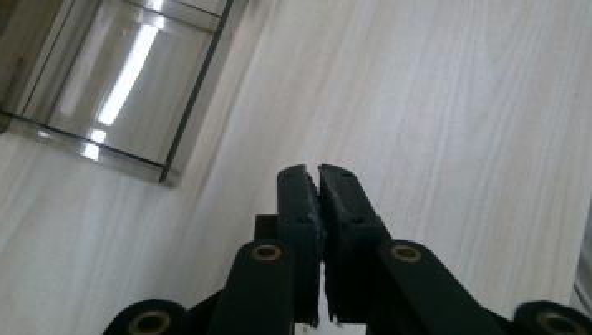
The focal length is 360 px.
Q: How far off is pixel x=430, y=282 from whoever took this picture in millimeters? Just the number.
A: 64
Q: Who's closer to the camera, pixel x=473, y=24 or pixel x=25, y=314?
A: pixel x=25, y=314
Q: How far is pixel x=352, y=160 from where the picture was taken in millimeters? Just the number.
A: 178
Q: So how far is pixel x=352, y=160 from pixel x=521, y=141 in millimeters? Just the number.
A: 90
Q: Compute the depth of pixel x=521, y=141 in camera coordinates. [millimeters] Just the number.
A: 189
